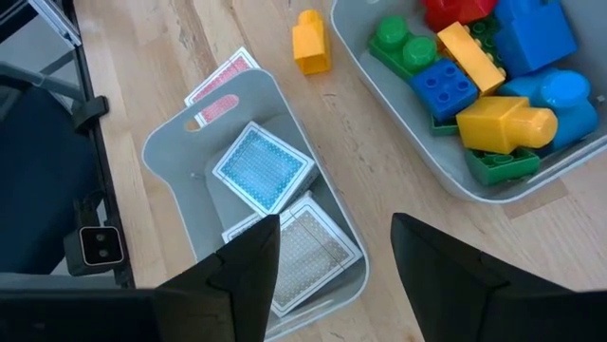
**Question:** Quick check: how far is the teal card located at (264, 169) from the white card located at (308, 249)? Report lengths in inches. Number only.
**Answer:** 3.4

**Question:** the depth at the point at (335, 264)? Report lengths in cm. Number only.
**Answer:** 24.3

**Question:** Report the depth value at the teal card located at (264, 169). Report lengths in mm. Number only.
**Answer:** 283

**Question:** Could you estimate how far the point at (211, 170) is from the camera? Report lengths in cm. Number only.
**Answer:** 33.2

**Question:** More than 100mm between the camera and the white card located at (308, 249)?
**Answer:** Yes

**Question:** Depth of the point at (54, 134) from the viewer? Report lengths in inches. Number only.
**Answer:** 33.9

